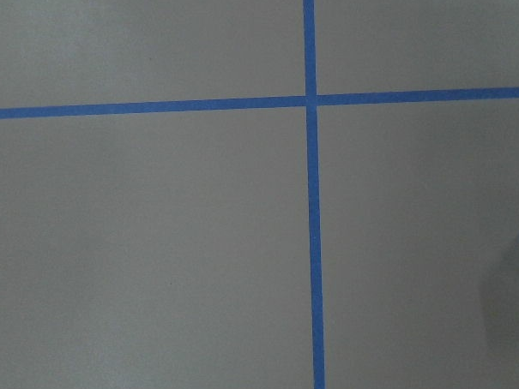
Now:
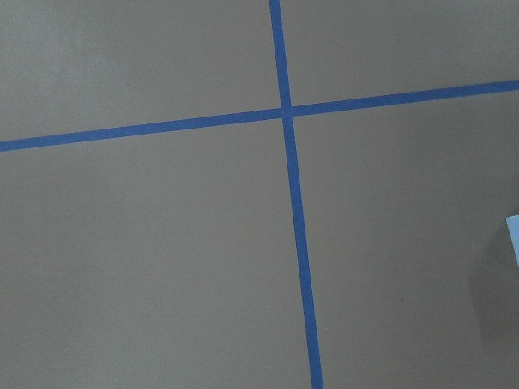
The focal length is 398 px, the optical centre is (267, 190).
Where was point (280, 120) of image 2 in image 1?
[303, 108]
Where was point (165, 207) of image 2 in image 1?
[180, 188]
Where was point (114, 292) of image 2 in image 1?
[124, 268]
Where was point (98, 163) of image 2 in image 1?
[115, 137]
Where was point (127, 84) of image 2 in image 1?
[150, 58]
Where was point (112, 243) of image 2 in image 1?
[125, 220]
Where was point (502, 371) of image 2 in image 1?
[504, 378]
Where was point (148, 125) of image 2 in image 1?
[169, 103]
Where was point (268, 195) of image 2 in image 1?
[285, 184]
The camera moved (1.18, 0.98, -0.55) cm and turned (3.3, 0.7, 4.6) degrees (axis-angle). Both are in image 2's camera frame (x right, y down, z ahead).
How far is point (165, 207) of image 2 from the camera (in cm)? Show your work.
In image 1: (180, 188)
Lens distortion: small
Without the rotation = (180, 188) rotated by (-3.3, -0.7, -4.6) degrees = (176, 218)
Disparity in x = 176 − 165 = 11 px
Pixels from centre = 176 − 267 = -91 px
Depth = (focal length × move right − pixels from centre × move ahead) ÷ disparity = (398 × 1.18 − (-91) × (-0.55)) ÷ 11 = (469.64 − 50.05) ÷ 11 = 419.59 ÷ 11 = 38.1 cm
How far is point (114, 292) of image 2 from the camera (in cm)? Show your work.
In image 1: (124, 268)
Lens distortion: small
Without the rotation = (124, 268) rotated by (-3.3, -0.7, -4.6) degrees = (124, 304)
Disparity in y = 304 − 292 = 12 px
Pixels from centre = 304 − 190 = 114 px
Depth = (focal length × move down − pixels from centre × move ahead) ÷ disparity = (398 × 0.98 − 114 × (-0.55)) ÷ 12 = (390.04 − (-62.7)) ÷ 12 = 452.74 ÷ 12 = 37.7 cm
